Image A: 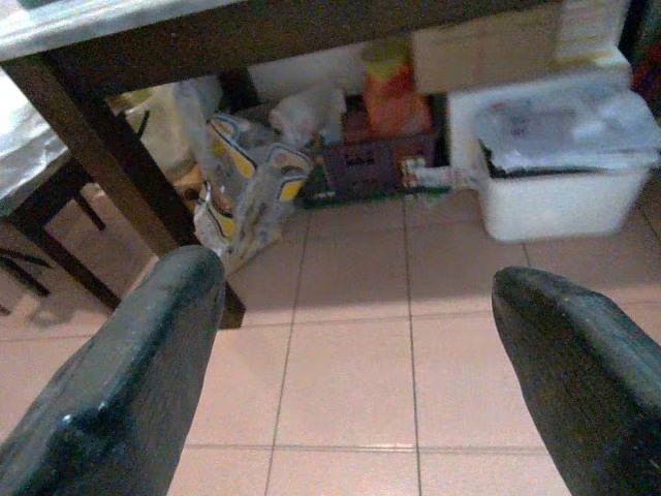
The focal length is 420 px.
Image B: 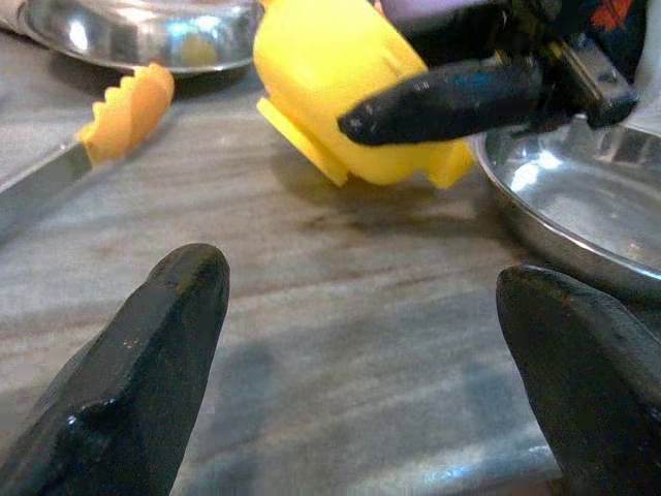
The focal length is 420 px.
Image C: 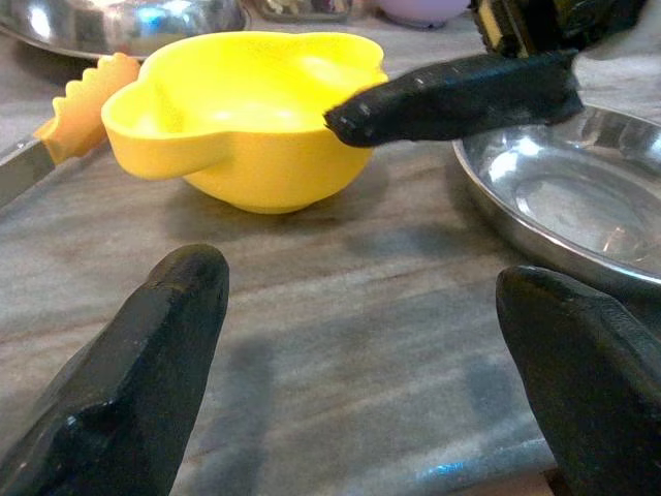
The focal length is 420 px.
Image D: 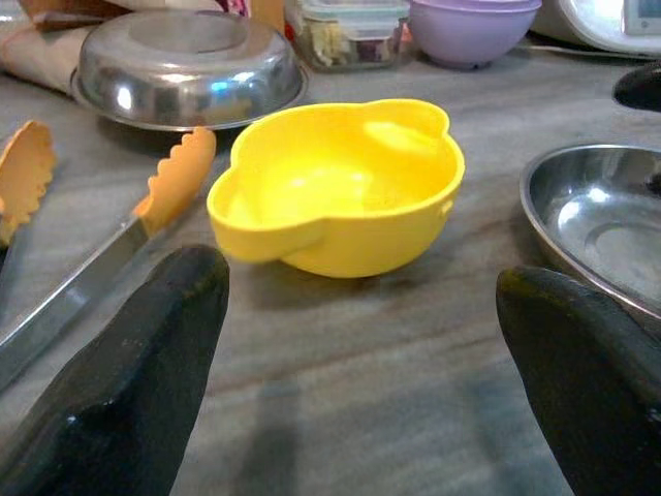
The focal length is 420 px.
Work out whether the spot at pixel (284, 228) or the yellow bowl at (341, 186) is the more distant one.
The yellow bowl at (341, 186).

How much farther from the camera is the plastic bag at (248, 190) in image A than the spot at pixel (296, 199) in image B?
82.8 cm.

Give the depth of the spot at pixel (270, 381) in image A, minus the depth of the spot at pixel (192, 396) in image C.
85.4 cm.

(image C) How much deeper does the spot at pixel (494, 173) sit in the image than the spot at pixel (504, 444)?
9.3 cm.

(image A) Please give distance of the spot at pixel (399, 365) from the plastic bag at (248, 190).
54.4 cm.

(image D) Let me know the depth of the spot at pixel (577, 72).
41.6 cm.

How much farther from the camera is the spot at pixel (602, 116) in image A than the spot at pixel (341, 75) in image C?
62.3 cm.

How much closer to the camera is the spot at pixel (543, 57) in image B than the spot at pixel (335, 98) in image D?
21.6 cm.

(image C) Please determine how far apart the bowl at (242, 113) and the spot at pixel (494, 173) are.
13.9 cm.

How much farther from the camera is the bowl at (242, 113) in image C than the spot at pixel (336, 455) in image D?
7.9 cm.

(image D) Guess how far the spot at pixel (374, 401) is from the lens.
15.8 cm.

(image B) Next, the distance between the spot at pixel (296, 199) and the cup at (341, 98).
6.2 cm.

